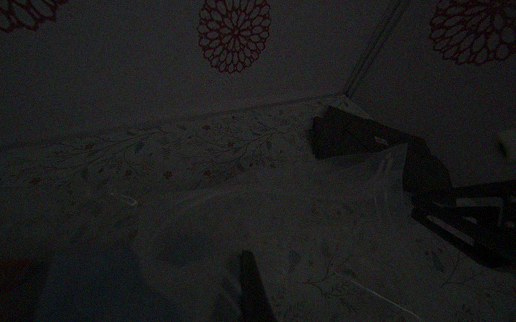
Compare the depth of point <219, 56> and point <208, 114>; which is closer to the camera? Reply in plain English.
The nearer one is point <219, 56>.
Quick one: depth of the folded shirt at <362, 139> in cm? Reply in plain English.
Looks like 44.3 cm.
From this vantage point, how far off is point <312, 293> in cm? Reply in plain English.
About 24.9 cm from the camera.
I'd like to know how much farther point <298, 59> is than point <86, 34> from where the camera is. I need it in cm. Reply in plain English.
About 20.3 cm.
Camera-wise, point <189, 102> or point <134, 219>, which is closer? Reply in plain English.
Point <134, 219> is closer.
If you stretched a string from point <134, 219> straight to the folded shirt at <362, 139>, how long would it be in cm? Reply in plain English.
The distance is about 50.9 cm.
